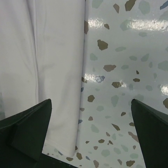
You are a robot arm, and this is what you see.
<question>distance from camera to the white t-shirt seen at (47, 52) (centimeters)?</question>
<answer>26.7 cm, roughly.</answer>
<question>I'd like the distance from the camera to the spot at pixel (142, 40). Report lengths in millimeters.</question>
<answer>It's 195 mm away.</answer>
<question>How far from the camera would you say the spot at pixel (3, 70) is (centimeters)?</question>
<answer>33.3 cm, roughly.</answer>
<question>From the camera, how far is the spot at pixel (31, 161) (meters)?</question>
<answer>0.101 m, roughly.</answer>
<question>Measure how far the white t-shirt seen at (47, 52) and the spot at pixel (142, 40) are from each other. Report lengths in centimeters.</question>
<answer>16.9 cm</answer>
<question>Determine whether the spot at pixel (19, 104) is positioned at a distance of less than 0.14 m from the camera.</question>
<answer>No</answer>
